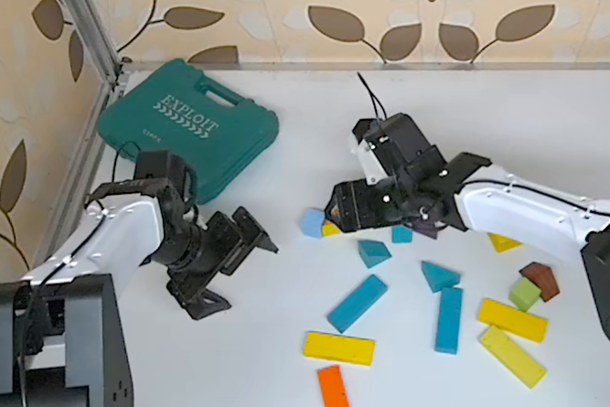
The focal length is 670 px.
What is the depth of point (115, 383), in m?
0.486
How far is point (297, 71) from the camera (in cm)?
123.1
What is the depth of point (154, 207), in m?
0.654
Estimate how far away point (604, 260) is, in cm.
55.5
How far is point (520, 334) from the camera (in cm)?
90.8
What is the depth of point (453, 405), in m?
0.847
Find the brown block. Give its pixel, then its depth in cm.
(540, 275), 94.4 cm
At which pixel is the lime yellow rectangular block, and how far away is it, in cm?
(523, 365), 88.7 cm
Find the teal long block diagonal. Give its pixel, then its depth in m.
(363, 294), 0.949 m
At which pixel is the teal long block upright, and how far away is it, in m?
(451, 308), 0.933 m
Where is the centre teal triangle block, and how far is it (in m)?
(436, 277), 0.962 m
